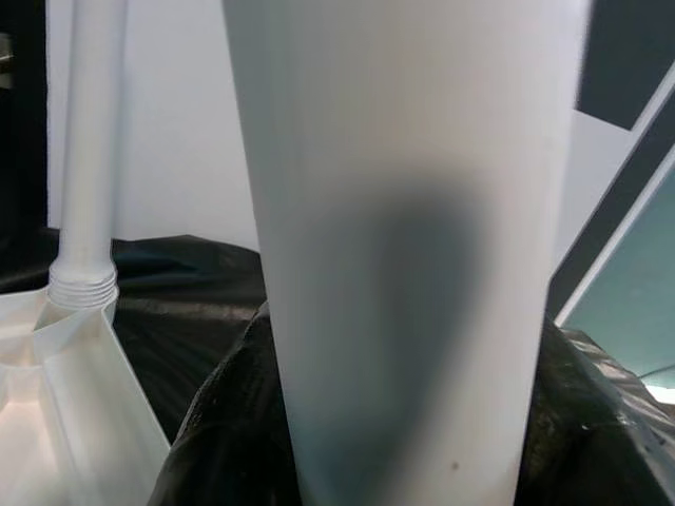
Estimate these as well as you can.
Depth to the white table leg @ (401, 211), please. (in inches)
2.1

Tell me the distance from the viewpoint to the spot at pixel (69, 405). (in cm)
32.6

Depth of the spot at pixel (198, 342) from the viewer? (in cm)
44.7

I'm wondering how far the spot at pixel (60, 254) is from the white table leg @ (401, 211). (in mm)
481

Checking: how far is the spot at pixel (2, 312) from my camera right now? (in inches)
14.9

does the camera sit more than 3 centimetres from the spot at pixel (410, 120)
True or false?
true

